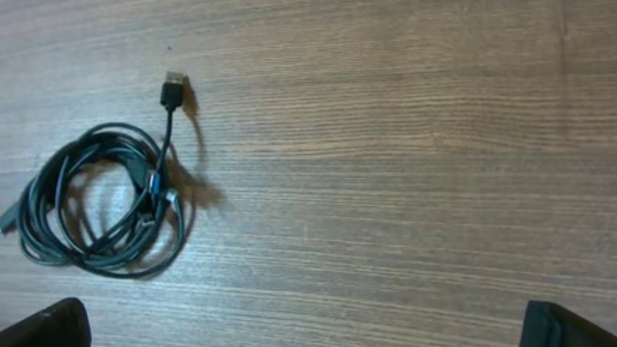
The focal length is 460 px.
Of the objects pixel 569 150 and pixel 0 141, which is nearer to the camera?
pixel 569 150

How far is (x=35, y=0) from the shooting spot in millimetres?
403

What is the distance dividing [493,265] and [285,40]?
0.20 meters

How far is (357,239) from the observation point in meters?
0.28

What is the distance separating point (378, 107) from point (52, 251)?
9.37 inches

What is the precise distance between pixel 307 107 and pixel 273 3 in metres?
0.09

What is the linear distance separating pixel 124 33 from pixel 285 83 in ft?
0.49

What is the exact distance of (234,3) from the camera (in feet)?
1.12

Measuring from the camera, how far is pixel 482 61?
280 millimetres

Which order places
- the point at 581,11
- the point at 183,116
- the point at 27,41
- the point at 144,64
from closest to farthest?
1. the point at 581,11
2. the point at 183,116
3. the point at 144,64
4. the point at 27,41

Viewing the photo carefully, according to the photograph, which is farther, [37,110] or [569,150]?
[37,110]

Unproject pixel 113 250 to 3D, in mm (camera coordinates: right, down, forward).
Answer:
(-132, 52, 312)

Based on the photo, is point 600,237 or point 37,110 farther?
point 37,110

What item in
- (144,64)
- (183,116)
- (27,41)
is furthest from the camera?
(27,41)

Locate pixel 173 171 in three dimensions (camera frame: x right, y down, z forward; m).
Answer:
(-0.094, -0.002, 0.322)

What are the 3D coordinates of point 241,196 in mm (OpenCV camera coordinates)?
(-44, 15, 303)

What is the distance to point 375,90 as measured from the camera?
0.968ft

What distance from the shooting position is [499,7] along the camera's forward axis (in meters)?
0.28

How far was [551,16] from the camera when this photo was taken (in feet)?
0.90

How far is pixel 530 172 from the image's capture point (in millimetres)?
258

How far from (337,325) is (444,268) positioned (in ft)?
0.23

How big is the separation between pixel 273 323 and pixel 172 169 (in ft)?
0.42

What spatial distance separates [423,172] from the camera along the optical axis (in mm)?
274
